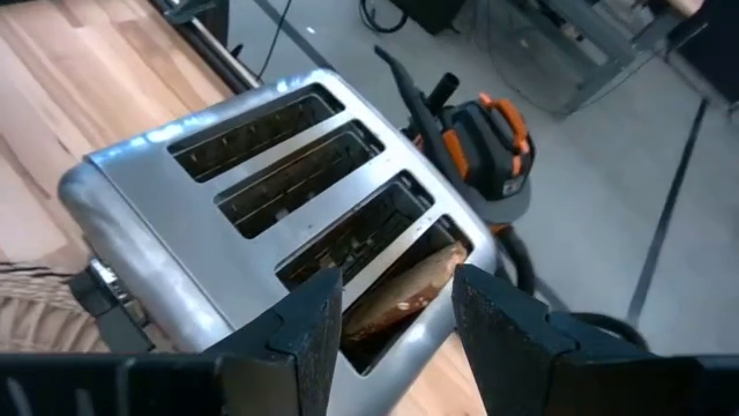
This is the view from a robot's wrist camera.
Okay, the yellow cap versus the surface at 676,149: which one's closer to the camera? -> This photo doesn't show any yellow cap.
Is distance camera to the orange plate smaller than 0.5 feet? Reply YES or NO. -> I don't see an orange plate.
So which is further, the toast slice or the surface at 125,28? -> Probably the surface at 125,28.
